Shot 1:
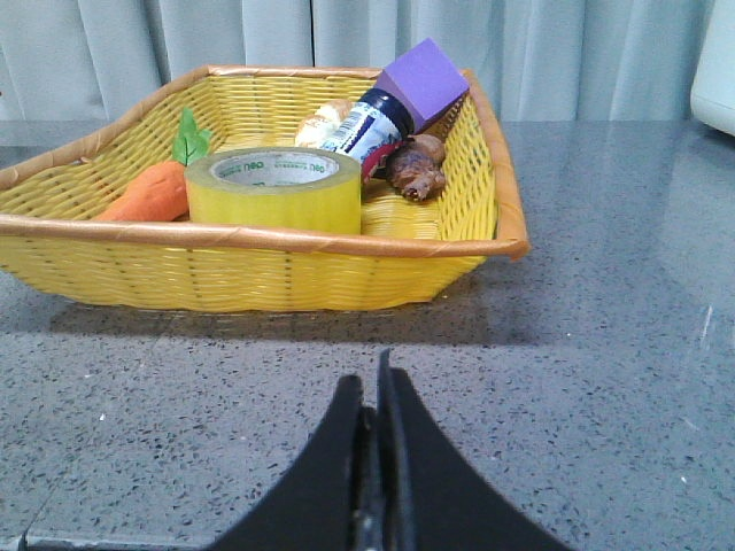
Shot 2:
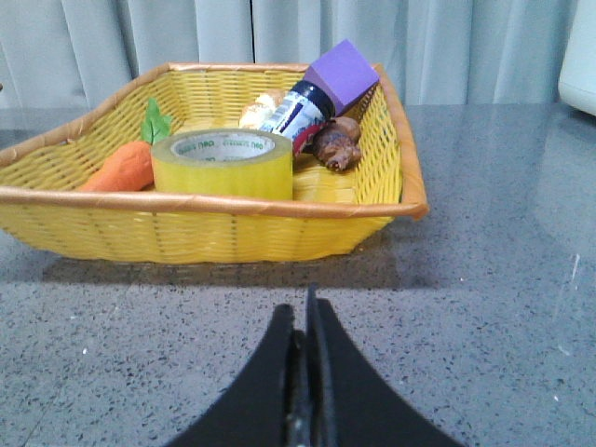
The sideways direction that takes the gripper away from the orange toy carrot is right.
